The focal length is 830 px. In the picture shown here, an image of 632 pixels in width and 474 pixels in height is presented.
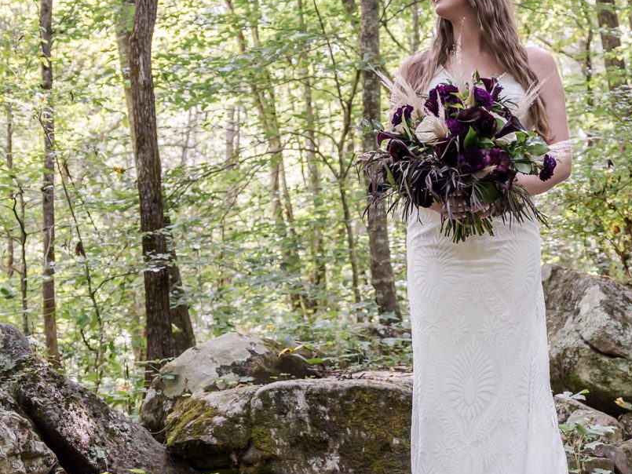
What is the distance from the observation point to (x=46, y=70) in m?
11.9

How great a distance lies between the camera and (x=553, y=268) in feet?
24.5

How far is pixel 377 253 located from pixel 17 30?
7.93 metres

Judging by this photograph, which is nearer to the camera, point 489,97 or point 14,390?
point 489,97

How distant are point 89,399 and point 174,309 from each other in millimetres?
3316

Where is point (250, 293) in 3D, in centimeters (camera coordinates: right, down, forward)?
(-82, 77, 1125)

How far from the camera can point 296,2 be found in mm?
13029

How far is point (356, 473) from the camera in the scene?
221 inches

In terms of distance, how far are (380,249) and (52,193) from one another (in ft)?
16.6

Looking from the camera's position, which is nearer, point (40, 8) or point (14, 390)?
point (14, 390)

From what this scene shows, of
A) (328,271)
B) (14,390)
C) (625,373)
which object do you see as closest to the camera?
(14,390)

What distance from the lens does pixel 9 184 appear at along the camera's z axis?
37.0 feet

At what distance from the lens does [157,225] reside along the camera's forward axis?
28.7ft

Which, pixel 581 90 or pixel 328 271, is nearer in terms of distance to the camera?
pixel 581 90

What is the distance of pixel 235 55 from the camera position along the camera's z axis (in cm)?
1031

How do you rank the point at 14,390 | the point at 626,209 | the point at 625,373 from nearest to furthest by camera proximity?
the point at 14,390 → the point at 625,373 → the point at 626,209

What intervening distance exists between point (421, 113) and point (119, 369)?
30.5 feet

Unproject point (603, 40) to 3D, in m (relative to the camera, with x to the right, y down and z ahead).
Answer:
(4.81, -3.30, 13.52)

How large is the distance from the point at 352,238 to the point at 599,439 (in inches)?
274

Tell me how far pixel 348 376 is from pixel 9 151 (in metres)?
6.83

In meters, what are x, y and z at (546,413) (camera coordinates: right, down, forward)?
(1.16, 0.89, 3.99)

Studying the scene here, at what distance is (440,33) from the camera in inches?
180

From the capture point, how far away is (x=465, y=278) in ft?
13.2
